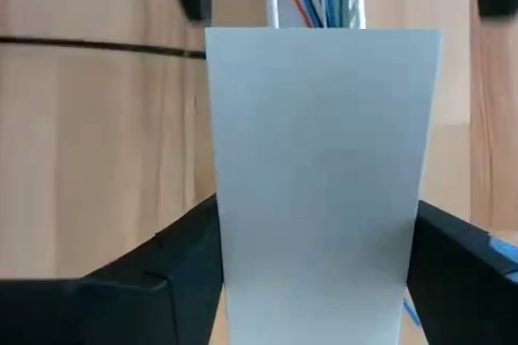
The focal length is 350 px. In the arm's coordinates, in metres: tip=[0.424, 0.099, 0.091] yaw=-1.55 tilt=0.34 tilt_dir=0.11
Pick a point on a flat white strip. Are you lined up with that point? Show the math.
Flat white strip: at (320, 174)
Spot straight below the gripper: (321, 211)
Offset right in the image ~ -0.003 m
Offset up in the image ~ 0.014 m
Image right, in the arm's axes = (cos(yaw), sin(yaw)) = (cos(-1.55), sin(-1.55)) = (0.021, -1.000)
Image up, in the arm's axes = (-sin(yaw), cos(yaw)) = (1.000, 0.021)
Move = offset right * image right + offset up * image up = -0.003 * (0.021, -1.000) + 0.014 * (1.000, 0.021) = (0.014, 0.003) m
New position = tip + move = (0.424, 0.099) + (0.014, 0.003) = (0.438, 0.102) m
Distance to move = sqrt(0.014**2 + 0.003**2) = 0.014 m
Lined up (within 0.02 m)? 0.014 < 0.02, so yes
